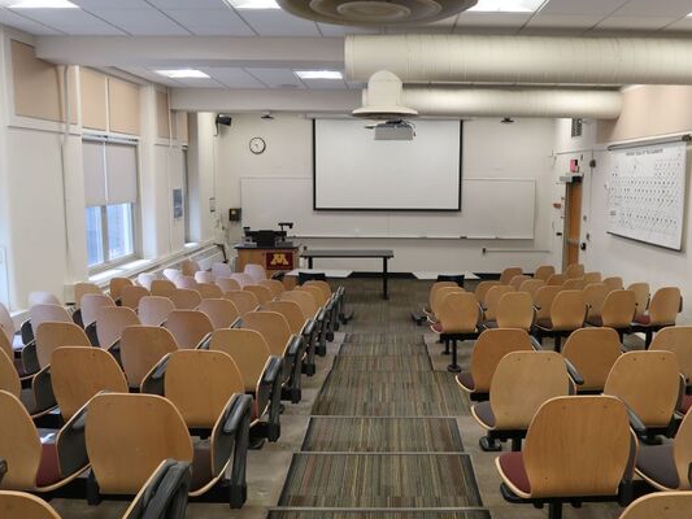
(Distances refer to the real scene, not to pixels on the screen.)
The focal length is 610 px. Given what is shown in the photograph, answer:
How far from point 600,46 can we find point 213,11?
3420mm

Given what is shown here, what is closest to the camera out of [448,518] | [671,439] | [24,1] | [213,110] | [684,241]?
[448,518]

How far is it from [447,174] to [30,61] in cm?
811

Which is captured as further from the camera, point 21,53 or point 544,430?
point 21,53

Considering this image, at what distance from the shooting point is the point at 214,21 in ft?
18.8

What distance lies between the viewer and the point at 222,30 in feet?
20.1

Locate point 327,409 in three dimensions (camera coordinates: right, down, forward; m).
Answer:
(-0.15, 1.22, 4.92)

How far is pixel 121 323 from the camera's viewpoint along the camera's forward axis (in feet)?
15.2

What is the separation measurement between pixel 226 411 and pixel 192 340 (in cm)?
191

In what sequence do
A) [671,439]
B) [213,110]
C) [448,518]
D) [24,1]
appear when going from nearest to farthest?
[448,518]
[671,439]
[24,1]
[213,110]

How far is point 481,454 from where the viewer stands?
3.92 meters

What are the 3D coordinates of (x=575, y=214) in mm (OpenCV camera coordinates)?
(3973, -774, 10440)

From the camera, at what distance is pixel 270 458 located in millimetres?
3817

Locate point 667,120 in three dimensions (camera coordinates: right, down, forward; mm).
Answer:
(3769, -1634, 7062)

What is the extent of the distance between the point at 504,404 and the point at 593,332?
1.11 m

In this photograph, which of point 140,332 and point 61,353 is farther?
point 140,332

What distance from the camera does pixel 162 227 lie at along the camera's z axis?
9876mm

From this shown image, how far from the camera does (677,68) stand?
17.4 feet

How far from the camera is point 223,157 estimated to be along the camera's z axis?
41.9 feet

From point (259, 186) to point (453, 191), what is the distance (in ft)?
13.3

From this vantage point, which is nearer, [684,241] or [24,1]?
[24,1]

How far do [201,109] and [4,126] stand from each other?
473cm

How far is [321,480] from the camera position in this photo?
352cm
